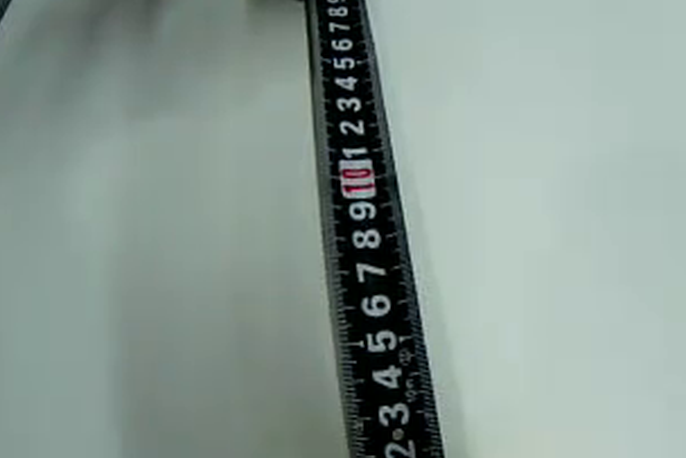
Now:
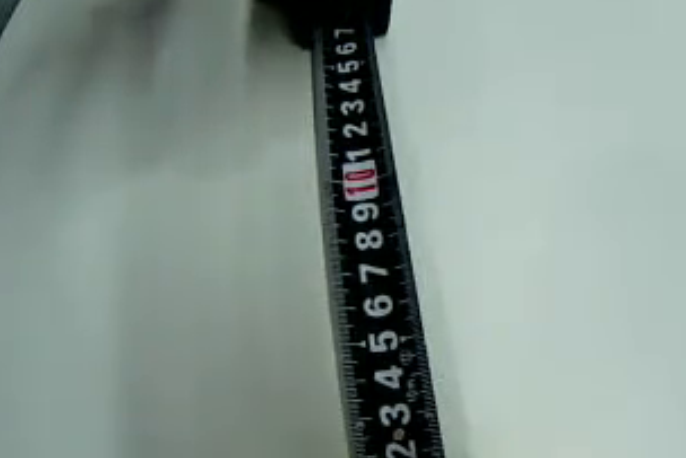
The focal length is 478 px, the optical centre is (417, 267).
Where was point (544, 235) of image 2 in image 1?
[530, 160]
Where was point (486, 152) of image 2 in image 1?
[473, 87]
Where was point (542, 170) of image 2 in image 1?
[527, 103]
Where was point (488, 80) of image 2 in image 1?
[474, 25]
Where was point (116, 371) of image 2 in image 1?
[116, 303]
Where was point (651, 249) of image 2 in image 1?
[634, 174]
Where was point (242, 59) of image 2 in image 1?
[242, 15]
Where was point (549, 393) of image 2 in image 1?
[539, 307]
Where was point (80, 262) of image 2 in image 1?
[83, 205]
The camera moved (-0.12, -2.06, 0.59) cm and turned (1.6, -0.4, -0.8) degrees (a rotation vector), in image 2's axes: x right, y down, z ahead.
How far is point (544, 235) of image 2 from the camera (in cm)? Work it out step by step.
Same point in image 1: (530, 160)
Lens distortion: small
Without the rotation = (530, 160) rotated by (-1.6, 0.4, 0.8) degrees = (534, 175)
Shift in y = 175 - 235 = -60 px
Pixels from centre = 175 - 267 = -92 px
Depth = (focal length · move down - pixels from centre · move ahead) / shift = (478 · (-2.06) - (-92) · 0.59) / (-60) = (-984.68 - (-54.28)) / (-60) = -930.4 / (-60) = 15.5 cm
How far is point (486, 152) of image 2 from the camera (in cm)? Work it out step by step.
Same point in image 1: (473, 87)
Lens distortion: too large to triangulate
Depth ≈ 15.8 cm
